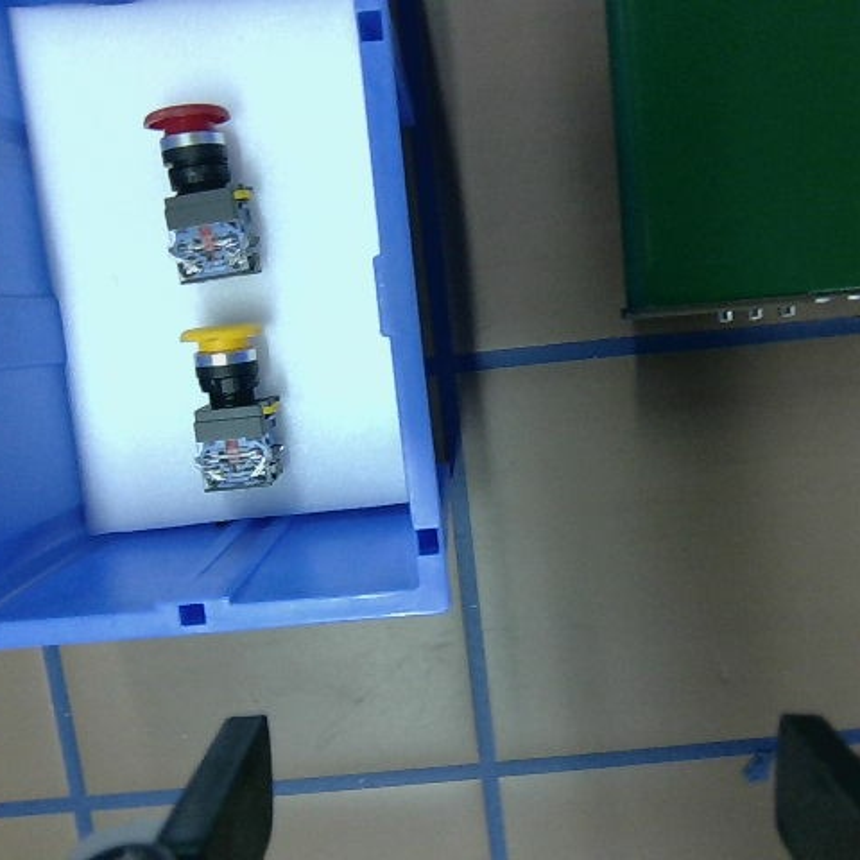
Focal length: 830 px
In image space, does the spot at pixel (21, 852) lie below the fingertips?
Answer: Yes
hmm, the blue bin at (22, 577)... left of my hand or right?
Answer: Left
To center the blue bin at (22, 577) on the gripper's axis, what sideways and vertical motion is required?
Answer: 8.2 in left and 1.1 in down
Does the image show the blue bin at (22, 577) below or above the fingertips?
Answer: Above
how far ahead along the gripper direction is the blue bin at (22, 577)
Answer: 7.8 in
